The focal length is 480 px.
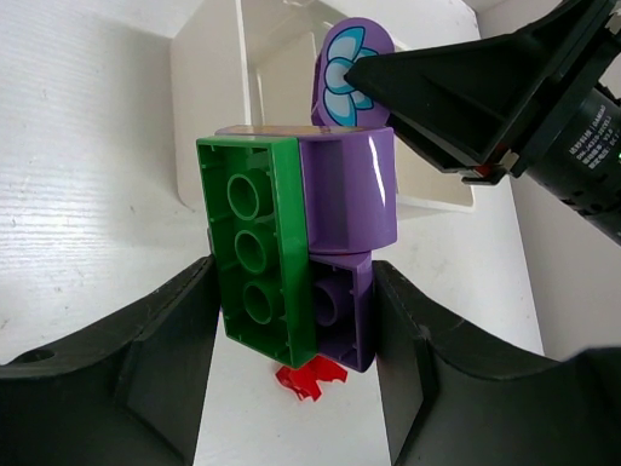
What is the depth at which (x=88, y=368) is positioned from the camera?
0.067 m

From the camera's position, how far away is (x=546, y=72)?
216 mm

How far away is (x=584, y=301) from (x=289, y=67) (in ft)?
2.112

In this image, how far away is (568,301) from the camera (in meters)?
0.764

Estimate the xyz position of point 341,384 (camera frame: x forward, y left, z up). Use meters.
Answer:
(0.396, -0.026, -0.125)

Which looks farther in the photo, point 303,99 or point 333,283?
point 303,99

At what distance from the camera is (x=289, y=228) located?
0.120m

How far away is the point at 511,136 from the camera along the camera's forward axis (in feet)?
0.760

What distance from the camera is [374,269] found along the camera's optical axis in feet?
0.434

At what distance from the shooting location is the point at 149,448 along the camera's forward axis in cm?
8.9

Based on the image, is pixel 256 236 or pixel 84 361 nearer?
pixel 84 361

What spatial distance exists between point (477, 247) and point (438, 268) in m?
0.122

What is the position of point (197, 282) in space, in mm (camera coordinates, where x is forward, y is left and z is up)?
(123, 29, -13)

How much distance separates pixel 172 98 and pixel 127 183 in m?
0.072

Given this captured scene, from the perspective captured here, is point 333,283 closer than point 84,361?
No

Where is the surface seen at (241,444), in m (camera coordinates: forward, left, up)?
(0.317, 0.045, -0.140)

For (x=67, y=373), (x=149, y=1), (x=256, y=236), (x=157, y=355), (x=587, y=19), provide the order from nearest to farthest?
(x=67, y=373), (x=157, y=355), (x=256, y=236), (x=587, y=19), (x=149, y=1)

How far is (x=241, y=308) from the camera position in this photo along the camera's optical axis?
14.4cm

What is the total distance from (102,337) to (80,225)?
20.4 centimetres

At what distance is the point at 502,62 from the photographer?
8.98 inches

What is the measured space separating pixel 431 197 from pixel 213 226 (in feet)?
1.163

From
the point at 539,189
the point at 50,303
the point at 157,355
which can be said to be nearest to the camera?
the point at 157,355

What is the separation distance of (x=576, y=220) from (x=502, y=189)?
132 mm
